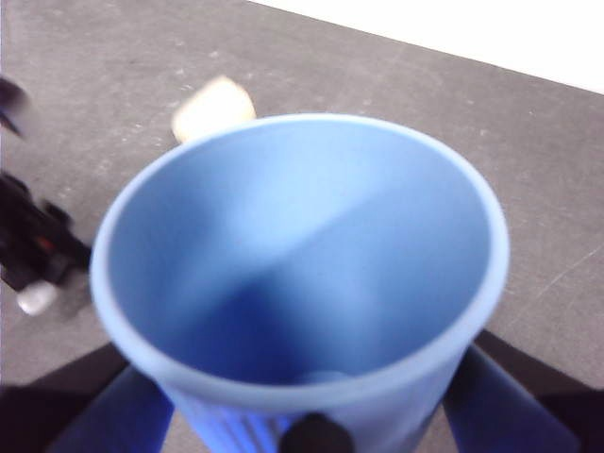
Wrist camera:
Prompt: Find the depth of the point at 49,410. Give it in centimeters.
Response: 5.7 centimeters

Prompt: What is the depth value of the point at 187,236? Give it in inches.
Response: 4.3 inches

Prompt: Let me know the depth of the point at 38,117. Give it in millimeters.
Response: 540 millimeters

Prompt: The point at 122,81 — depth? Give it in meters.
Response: 0.602 meters

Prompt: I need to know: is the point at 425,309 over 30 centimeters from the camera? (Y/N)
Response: N

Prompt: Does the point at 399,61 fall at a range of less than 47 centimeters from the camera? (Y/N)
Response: N

